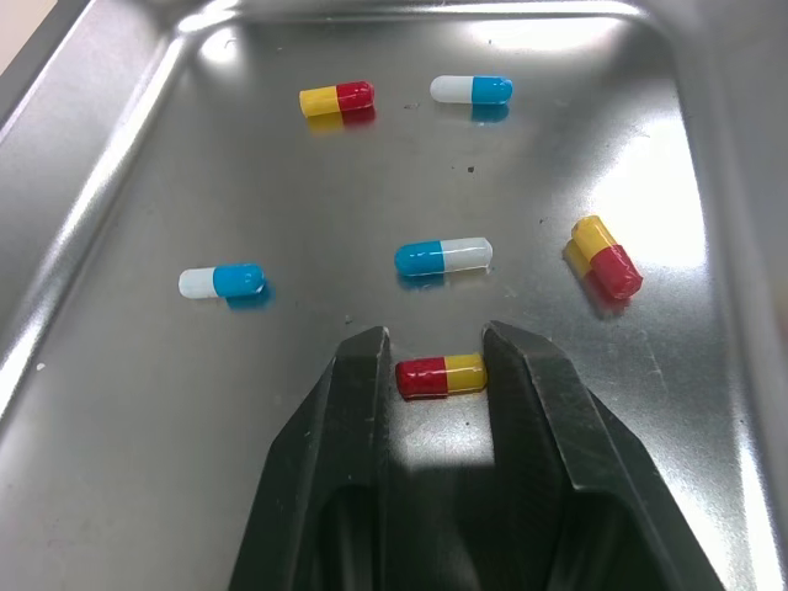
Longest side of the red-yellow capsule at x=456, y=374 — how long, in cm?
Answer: 1.8 centimetres.
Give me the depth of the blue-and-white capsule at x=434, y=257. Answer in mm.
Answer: 109 millimetres.
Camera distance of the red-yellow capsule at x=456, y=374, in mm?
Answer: 97 millimetres.
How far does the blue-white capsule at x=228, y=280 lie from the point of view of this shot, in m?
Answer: 0.110 metres.
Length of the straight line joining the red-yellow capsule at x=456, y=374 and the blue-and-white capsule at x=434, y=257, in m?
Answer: 0.027 metres.
